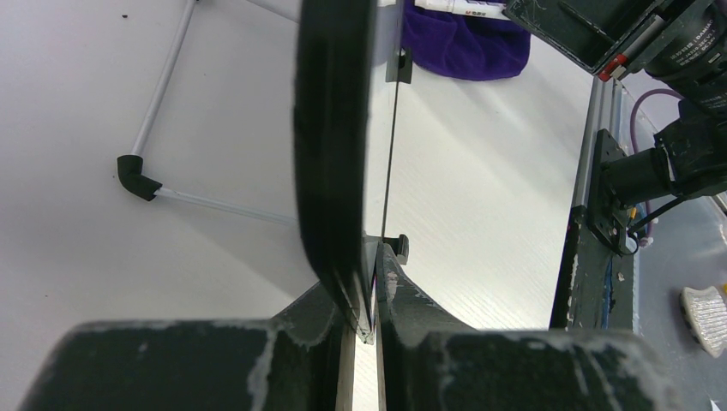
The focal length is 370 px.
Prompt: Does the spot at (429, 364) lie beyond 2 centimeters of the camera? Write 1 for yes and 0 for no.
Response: 1

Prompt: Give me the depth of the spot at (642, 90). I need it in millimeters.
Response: 686

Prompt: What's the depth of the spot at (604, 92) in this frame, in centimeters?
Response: 59.9

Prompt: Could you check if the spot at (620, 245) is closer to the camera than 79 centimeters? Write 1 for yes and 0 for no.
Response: 1

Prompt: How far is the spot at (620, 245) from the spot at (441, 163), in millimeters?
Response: 288

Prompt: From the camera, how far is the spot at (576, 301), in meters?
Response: 0.379

